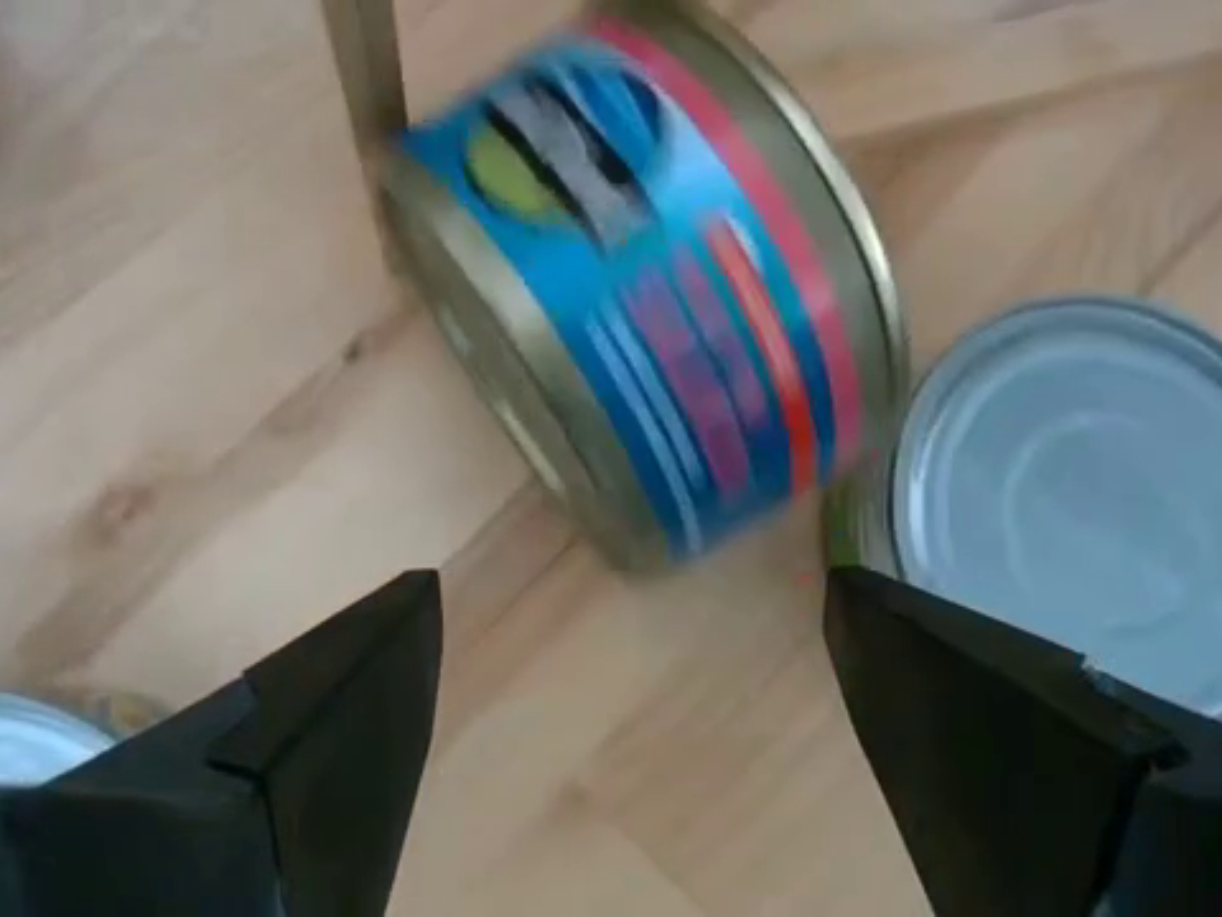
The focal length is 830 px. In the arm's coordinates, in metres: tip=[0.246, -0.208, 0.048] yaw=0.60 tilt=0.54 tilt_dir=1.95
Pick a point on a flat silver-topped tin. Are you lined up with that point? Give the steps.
Flat silver-topped tin: pixel (1093, 520)
Where the gripper would land: (566, 611)
Gap right in the picture ≈ 0.091 m
Gap up in the picture ≈ 0.016 m
Picture right, in the arm's axes = (cos(yaw), sin(yaw)) = (cos(0.60), sin(0.60)) = (0.825, 0.565)
Picture up, in the arm's axes = (-sin(yaw), cos(yaw)) = (-0.565, 0.825)
Move = gap right × picture right + gap up × picture up = 0.091 × (0.825, 0.565) + 0.016 × (-0.565, 0.825) = (0.066, 0.065) m
Goal = tip + move = (0.246, -0.208) + (0.066, 0.065) = (0.312, -0.143) m
Distance to move = √(0.066² + 0.065²) = 0.093 m
Lined up (within 0.02 m)? 0.093 ≥ 0.02, so no
